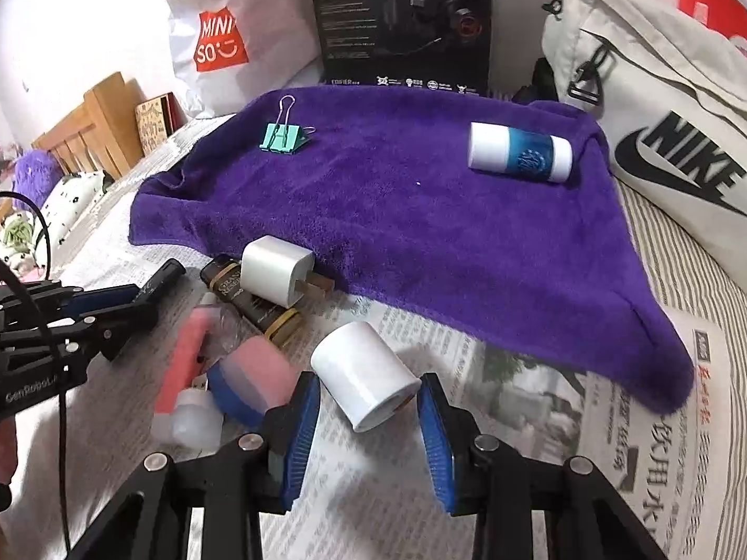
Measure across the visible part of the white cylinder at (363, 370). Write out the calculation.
Physical span ≈ 2.7 cm
Endpoints: (333, 398), (389, 348)
Span in the image = sqrt((389 - 333)^2 + (398 - 348)^2) = 75 px
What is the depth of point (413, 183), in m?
0.214
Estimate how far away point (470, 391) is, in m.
0.133
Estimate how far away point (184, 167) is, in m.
0.230
